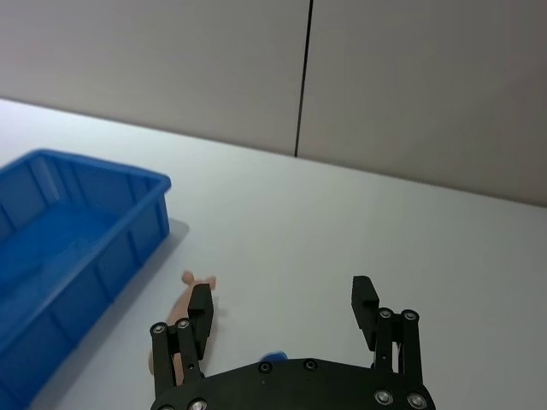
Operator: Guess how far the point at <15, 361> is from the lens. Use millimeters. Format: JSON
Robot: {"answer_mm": 217}
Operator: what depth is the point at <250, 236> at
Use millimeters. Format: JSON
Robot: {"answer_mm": 396}
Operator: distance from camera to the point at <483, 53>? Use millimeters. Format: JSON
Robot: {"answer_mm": 389}
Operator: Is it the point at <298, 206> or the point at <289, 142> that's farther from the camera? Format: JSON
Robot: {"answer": "point at <289, 142>"}
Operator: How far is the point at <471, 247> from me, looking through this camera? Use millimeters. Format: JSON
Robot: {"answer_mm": 398}
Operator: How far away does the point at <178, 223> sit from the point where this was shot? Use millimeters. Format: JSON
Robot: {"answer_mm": 405}
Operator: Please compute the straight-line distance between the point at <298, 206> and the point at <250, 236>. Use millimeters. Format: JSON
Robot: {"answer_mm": 84}
